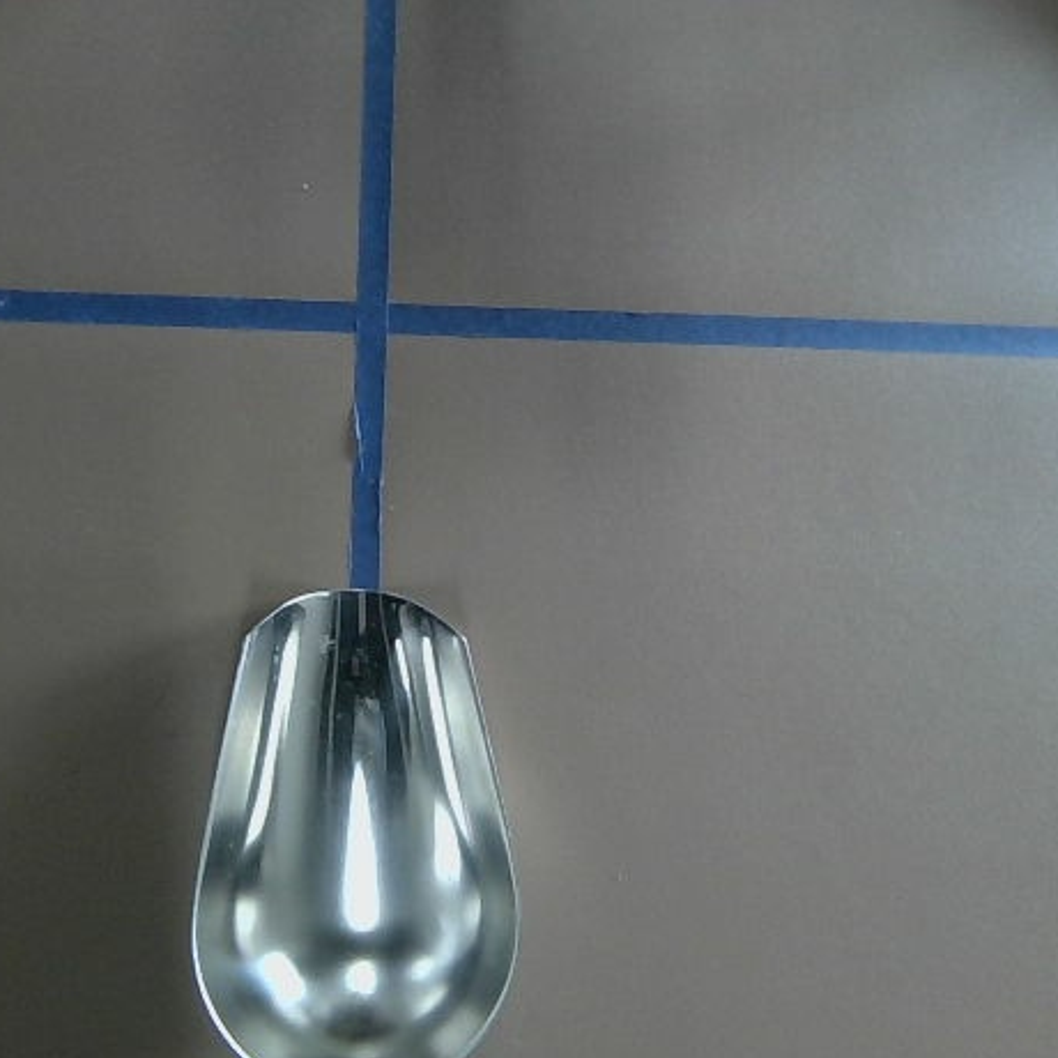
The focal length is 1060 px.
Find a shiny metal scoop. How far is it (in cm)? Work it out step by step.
Pixel: (357, 907)
Edges: (205, 845), (507, 845)
Size in the image = 507 - 205 = 302 px
Physical size ≈ 9.2 cm
Depth = focal length * physical size / size in the image = 1060 * 9.2 / 302 = 32.3 cm
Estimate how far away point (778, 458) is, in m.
0.354
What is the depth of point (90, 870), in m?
0.346
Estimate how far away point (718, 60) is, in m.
0.349
